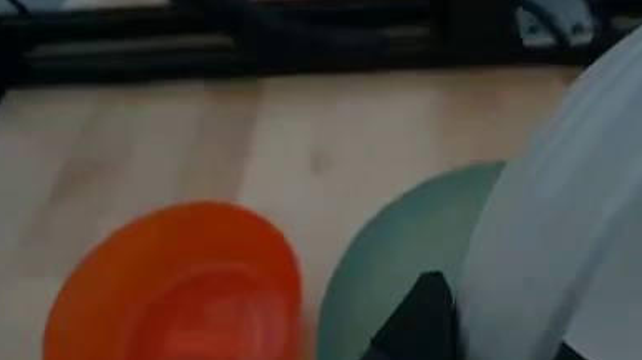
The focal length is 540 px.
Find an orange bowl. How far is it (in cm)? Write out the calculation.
Pixel: (170, 334)
Edge pixels: (51, 311), (298, 302)
Apparent span = sqrt((298 - 51)^2 + (311 - 302)^2) = 247 px
Real span ≈ 12.1 cm
Distance = focal length * real span / apparent span = 540 * 12.1 / 247 = 26.5 cm
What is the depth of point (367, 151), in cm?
36.1
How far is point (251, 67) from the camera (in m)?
0.412
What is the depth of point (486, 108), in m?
0.378
